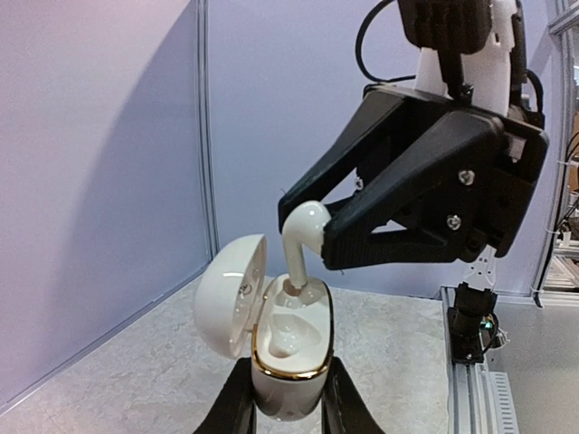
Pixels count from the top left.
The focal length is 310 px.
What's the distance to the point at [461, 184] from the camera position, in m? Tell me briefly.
Maybe 0.106 metres.
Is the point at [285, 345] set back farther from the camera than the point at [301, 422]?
nope
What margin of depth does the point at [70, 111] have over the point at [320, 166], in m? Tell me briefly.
Estimated 0.390 metres.
